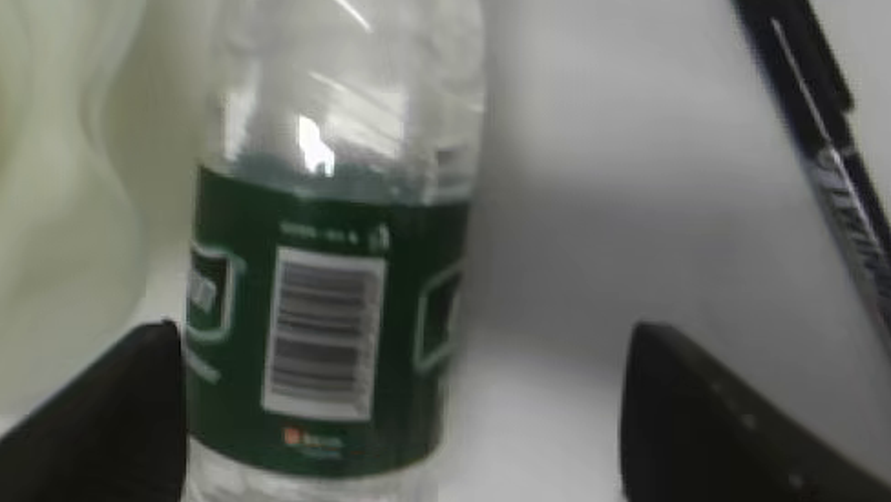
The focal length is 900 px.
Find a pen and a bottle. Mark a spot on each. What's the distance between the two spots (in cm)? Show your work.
Pen: at (804, 75), depth: about 19.3 cm
Bottle: at (345, 108), depth: about 18.0 cm
Difference across the image: about 9.7 cm
Depth difference = 19.3 - 18.0 = 1.3 cm
Straight-line distance = sqrt(difference across the image^2 + depth difference^2) = sqrt(9.7^2 + 1.3^2) = 9.8 cm
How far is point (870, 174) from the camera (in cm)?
20.0
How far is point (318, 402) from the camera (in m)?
0.173
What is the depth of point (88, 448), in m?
0.088
